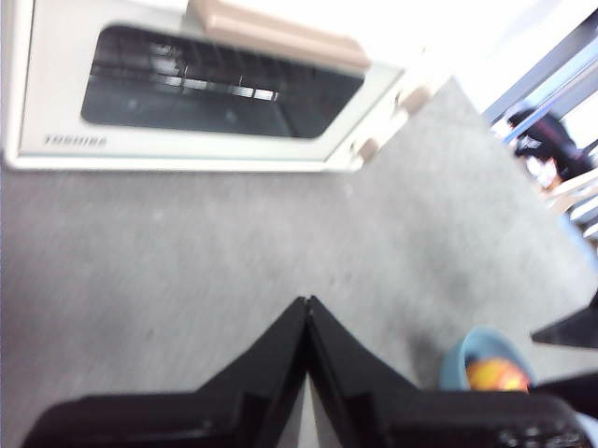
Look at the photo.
vertical error from the tool axis to the bowl seen at column 462, row 359, wrist view: Down: 19.2cm.
fingertips to the bowl seen at column 462, row 359 along approach axis: 23.1cm.
fingertip-to-bowl seen at column 462, row 359 lateral offset: Right: 14.9cm.
